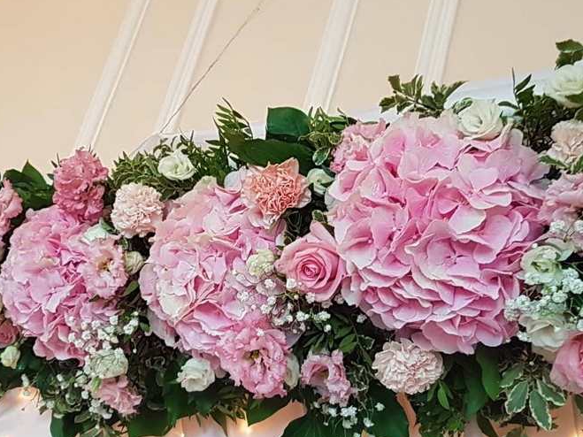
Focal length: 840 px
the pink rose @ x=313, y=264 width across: 0.054m
